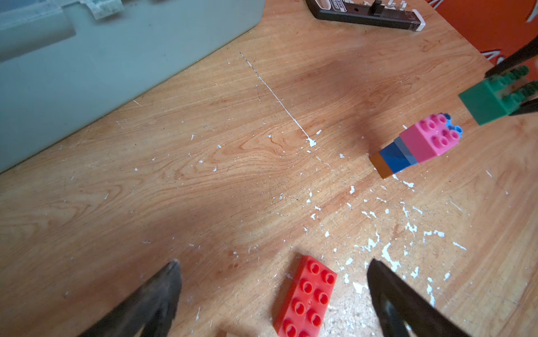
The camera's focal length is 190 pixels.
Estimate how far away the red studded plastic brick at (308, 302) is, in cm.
16.3
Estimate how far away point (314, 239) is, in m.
0.207
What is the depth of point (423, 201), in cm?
25.5
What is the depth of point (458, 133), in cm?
19.2
